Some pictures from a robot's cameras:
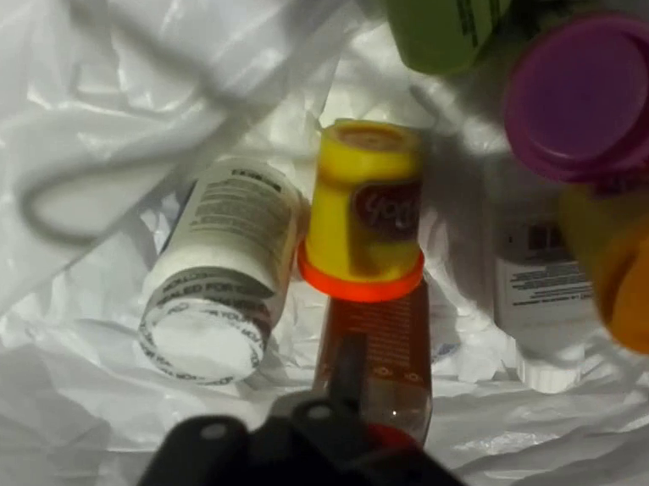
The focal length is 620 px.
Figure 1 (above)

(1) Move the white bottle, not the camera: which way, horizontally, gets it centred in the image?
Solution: Right.
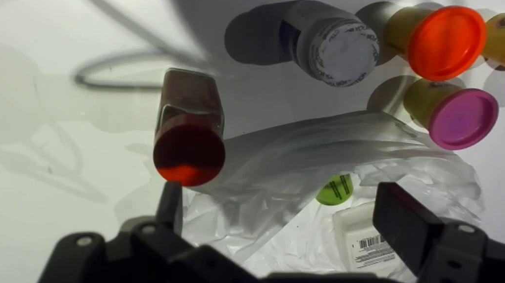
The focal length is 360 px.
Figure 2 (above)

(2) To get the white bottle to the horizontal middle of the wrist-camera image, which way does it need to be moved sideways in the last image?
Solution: Left.
